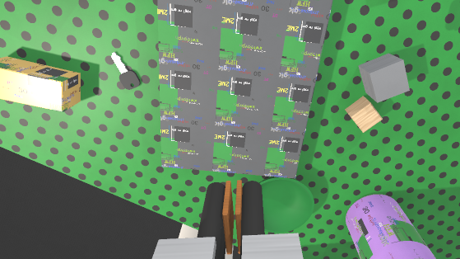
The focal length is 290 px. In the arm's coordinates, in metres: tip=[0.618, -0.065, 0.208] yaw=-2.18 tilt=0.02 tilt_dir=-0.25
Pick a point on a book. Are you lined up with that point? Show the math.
Book: at (239, 71)
Going straight down, the gripper lands at: (244, 87)
Error right in the image ≈ -0.004 m
Error up in the image ≈ 0.017 m
Image right, in the arm's axes = (cos(yaw), sin(yaw)) = (cos(-2.18), sin(-2.18)) = (-0.572, -0.820)
Image up, in the arm's axes = (-sin(yaw), cos(yaw)) = (0.820, -0.572)
Move = error right · image right + error up · image up = -0.004 · (-0.572, -0.820) + 0.017 · (0.820, -0.572) = (0.016, -0.006) m
Goal = tip + move = (0.618, -0.065) + (0.016, -0.006) = (0.634, -0.071) m
Distance to move = √(0.016² + (-0.006)²) = 0.017 m
Lined up (within 0.02 m)? 0.017 < 0.02, so yes
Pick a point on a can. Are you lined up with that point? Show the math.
Can: at (388, 239)
Going straight down, the gripper lands at: (244, 87)
Error right in the image ≈ 0.150 m
Error up in the image ≈ -0.161 m
Image right, in the arm's axes = (cos(yaw), sin(yaw)) = (cos(-2.18), sin(-2.18)) = (-0.572, -0.820)
Image up, in the arm's axes = (-sin(yaw), cos(yaw)) = (0.820, -0.572)
Move = error right · image right + error up · image up = 0.150 · (-0.572, -0.820) + (-0.161) · (0.820, -0.572) = (-0.218, -0.031) m
Goal = tip + move = (0.618, -0.065) + (-0.218, -0.031) = (0.400, -0.096) m
Distance to move = √((-0.218)² + (-0.031)²) = 0.220 m
Lined up (within 0.02 m)? 0.220 ≥ 0.02, so no
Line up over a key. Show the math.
Key: at (126, 73)
Going straight down, the gripper lands at: (244, 87)
Error right in the image ≈ -0.124 m
Error up in the image ≈ 0.012 m
Image right, in the arm's axes = (cos(yaw), sin(yaw)) = (cos(-2.18), sin(-2.18)) = (-0.572, -0.820)
Image up, in the arm's axes = (-sin(yaw), cos(yaw)) = (0.820, -0.572)
Move = error right · image right + error up · image up = -0.124 · (-0.572, -0.820) + 0.012 · (0.820, -0.572) = (0.081, 0.095) m
Goal = tip + move = (0.618, -0.065) + (0.081, 0.095) = (0.699, 0.030) m
Distance to move = √(0.081² + 0.095²) = 0.125 m
Lined up before moving (within 0.02 m)? 0.125 ≥ 0.02, so no
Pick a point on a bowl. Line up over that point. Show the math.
Bowl: at (285, 204)
Going straight down, the gripper lands at: (244, 87)
Error right in the image ≈ 0.045 m
Error up in the image ≈ -0.168 m
Image right, in the arm's axes = (cos(yaw), sin(yaw)) = (cos(-2.18), sin(-2.18)) = (-0.572, -0.820)
Image up, in the arm's axes = (-sin(yaw), cos(yaw)) = (0.820, -0.572)
Move = error right · image right + error up · image up = 0.045 · (-0.572, -0.820) + (-0.168) · (0.820, -0.572) = (-0.163, 0.059) m
Goal = tip + move = (0.618, -0.065) + (-0.163, 0.059) = (0.455, -0.006) m
Distance to move = √((-0.163)² + 0.059²) = 0.173 m
Lined up before moving (within 0.02 m)? 0.173 ≥ 0.02, so no
